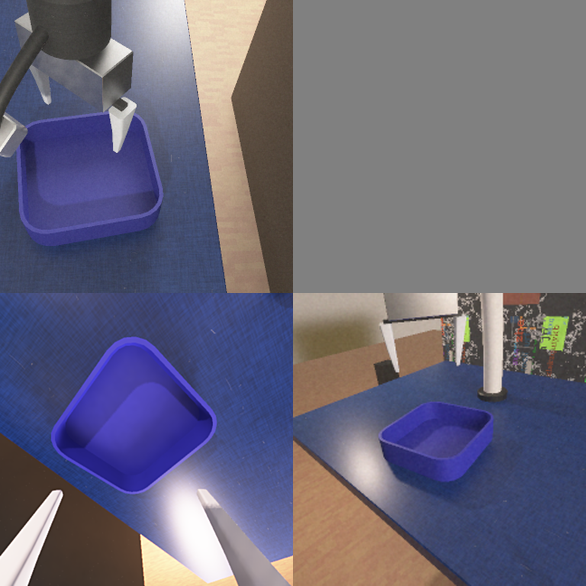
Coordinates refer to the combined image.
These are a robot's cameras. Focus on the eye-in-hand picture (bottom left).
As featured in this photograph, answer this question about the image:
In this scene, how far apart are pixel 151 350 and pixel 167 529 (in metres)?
0.450

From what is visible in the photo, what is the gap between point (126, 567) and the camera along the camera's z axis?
72.9 cm

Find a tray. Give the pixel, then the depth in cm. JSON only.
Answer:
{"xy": [133, 419], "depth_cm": 27.0}

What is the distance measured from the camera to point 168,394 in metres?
0.258

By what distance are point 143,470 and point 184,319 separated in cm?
26.1

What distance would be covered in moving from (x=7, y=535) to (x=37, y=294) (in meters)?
0.587

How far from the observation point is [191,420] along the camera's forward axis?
28.6cm

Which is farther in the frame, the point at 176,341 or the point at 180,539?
the point at 180,539

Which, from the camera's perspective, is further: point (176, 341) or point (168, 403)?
point (168, 403)

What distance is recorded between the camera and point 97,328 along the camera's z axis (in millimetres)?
204

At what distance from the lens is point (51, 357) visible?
0.211 m

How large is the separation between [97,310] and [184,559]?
0.690 meters

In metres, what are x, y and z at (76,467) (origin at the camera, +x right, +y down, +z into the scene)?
(-0.148, 0.059, 0.308)

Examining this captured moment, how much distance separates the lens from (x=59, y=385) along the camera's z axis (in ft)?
0.755

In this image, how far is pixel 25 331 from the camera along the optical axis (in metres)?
0.192

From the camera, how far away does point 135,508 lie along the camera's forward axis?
388 millimetres

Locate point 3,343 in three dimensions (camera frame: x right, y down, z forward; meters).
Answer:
(-0.202, -0.136, 0.194)
